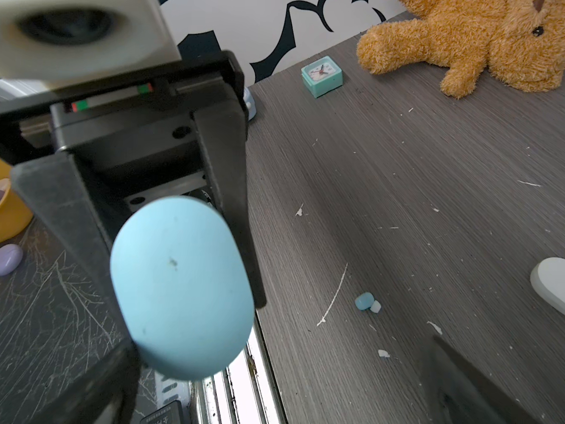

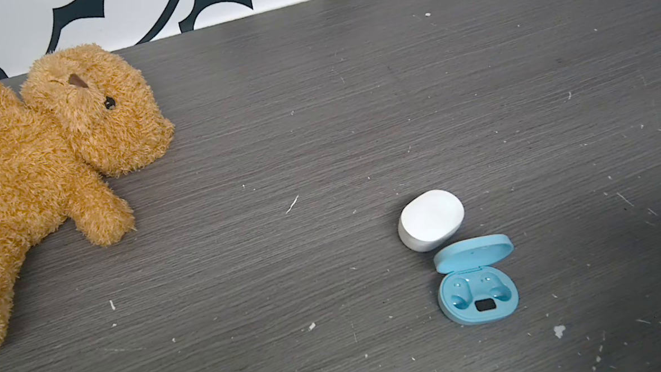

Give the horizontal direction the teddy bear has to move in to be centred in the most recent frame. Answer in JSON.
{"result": "right"}
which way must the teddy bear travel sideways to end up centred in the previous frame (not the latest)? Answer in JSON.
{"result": "left"}
